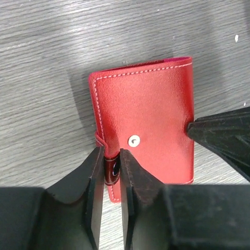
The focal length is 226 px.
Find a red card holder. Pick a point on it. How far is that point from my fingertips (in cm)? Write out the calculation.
Where the fingertips would meet: at (110, 153), depth ≈ 14.9 cm
Red card holder: at (144, 111), depth ≈ 16.0 cm
Ahead = object depth - fingertip depth = 16.0 - 14.9 = 1.1 cm
Right of the fingertips ≈ 2.4 cm
Down from the fingertips ≈ -2.8 cm
Straight-line distance = √(ahead² + right² + down²) = √(1.1² + 2.4² + (-2.8)²) = 3.8 cm
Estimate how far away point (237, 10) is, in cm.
18.7
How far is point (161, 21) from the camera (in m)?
0.170
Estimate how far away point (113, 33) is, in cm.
16.2
